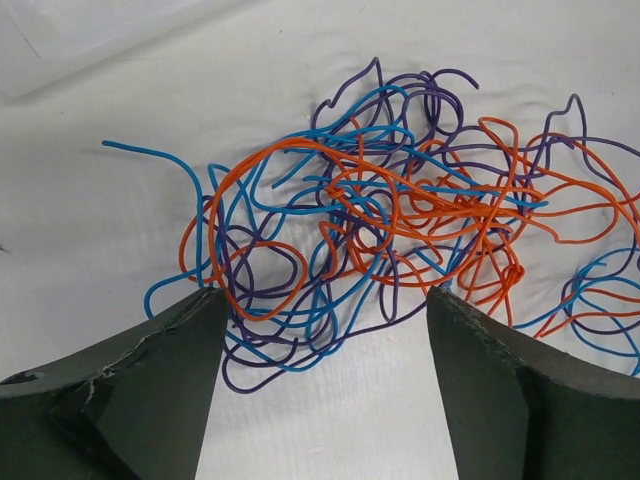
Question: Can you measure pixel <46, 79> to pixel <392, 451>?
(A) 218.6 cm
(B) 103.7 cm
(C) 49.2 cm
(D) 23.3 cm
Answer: (D)

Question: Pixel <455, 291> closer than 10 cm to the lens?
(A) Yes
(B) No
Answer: (B)

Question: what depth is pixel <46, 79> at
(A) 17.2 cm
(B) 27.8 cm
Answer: (A)

